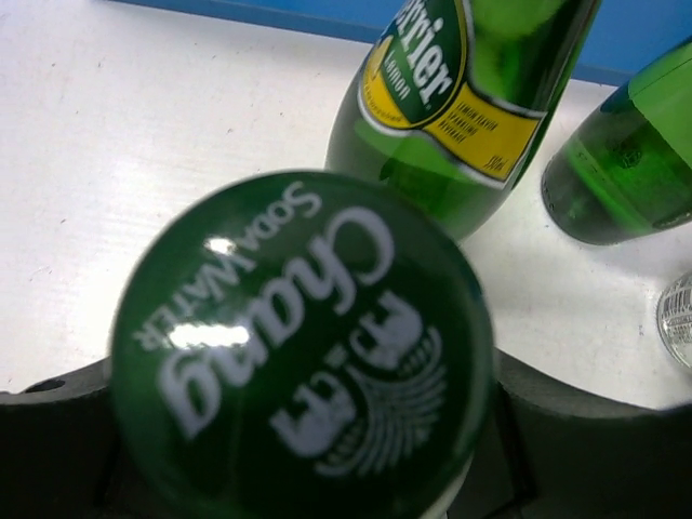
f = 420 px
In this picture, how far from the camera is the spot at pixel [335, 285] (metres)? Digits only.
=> 0.071
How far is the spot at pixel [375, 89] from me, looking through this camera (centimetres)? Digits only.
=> 11.1
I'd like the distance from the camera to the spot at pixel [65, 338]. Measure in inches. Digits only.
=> 7.1
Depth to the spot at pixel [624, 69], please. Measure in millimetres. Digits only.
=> 267
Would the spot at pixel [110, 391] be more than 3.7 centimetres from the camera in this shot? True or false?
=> true
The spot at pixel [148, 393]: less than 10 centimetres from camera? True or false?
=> true
